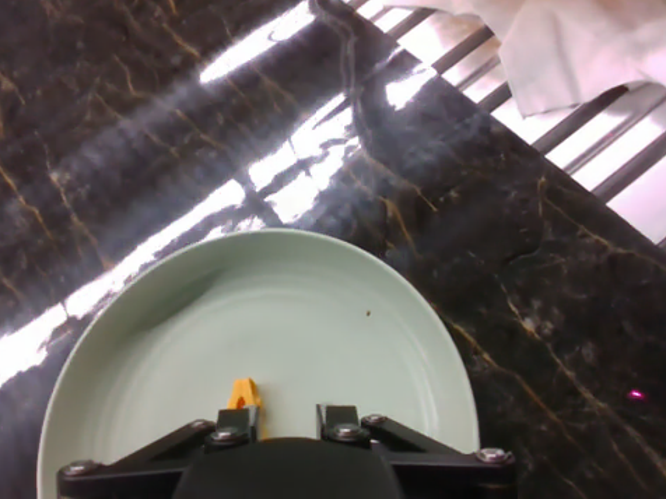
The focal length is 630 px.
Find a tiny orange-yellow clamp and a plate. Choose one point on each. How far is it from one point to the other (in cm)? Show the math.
Tiny orange-yellow clamp: pixel (245, 393), depth ≈ 29.3 cm
Plate: pixel (270, 305), depth ≈ 31.7 cm
Gap across the image ≈ 4.0 cm
Depth gap = 31.7 - 29.3 = 2.4 cm
Straight-line distance = √(gap across the image² + depth gap²) = √(4.0² + 2.4²) = 4.7 cm
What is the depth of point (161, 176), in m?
0.370
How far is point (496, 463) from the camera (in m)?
0.120
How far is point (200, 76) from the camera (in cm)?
39.9
